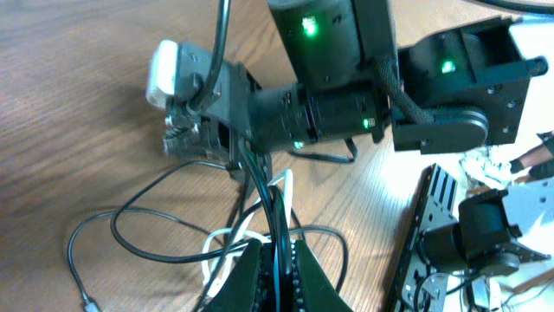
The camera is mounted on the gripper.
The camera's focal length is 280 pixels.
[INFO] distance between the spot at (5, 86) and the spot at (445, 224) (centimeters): 64.2
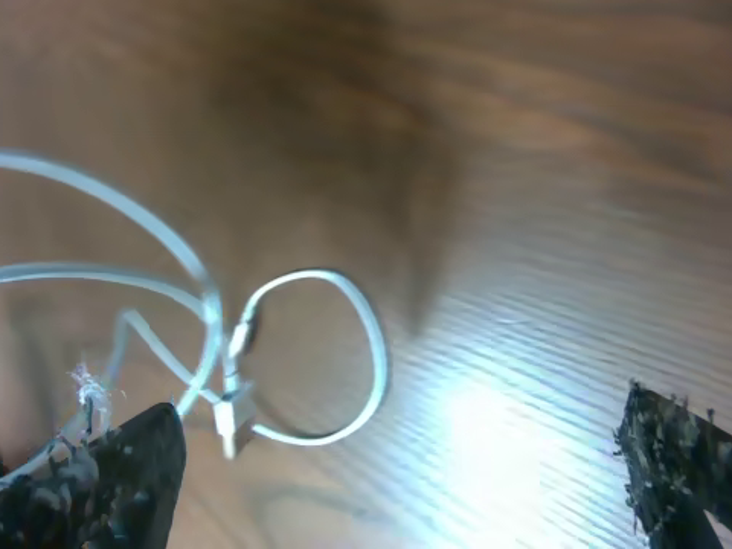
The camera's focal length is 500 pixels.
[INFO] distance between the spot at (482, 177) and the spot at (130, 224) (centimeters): 24.2
